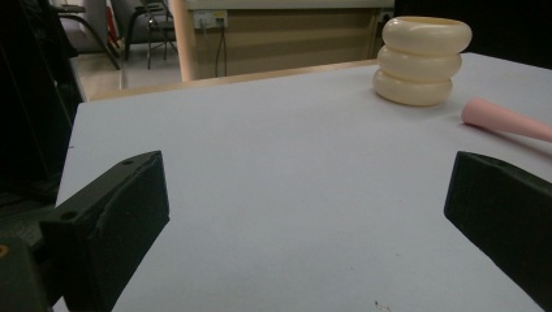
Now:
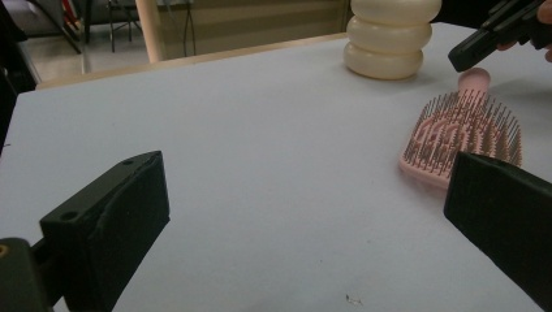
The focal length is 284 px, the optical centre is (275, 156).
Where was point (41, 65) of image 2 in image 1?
[84, 79]
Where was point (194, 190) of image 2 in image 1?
[233, 197]
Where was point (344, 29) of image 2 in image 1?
[373, 56]
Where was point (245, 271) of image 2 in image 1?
[280, 272]
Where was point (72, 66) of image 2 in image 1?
[111, 81]
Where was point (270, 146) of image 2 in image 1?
[302, 162]
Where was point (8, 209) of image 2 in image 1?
hidden
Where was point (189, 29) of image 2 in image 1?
[222, 50]
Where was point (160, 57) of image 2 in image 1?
[193, 76]
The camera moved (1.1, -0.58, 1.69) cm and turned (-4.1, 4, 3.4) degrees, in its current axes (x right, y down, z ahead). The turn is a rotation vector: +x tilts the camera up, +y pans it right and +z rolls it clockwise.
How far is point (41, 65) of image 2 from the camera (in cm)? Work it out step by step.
In image 1: (84, 79)
Lens distortion: small
Corrected for the turn = (84, 79) rotated by (4.1, -4, -3.4) degrees = (44, 65)
Shift in x = 44 - 41 = 3 px, too small to triangulate
Depth by eye ≈ 239.2 cm
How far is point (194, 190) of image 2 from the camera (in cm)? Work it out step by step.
In image 1: (233, 197)
Lens distortion: small
Corrected for the turn = (233, 197) rotated by (4.1, -4, -3.4) degrees = (215, 180)
Shift in x = 215 - 194 = 21 px
Pixels from centre = 215 - 275 = -60 px
Depth = (focal length × move right - pixels from centre × move ahead) / shift = (284 × 1.1 - (-60) × 1.69) / 21 = (312.4 - (-101.4)) / 21 = 413.8 / 21 = 19.7 cm
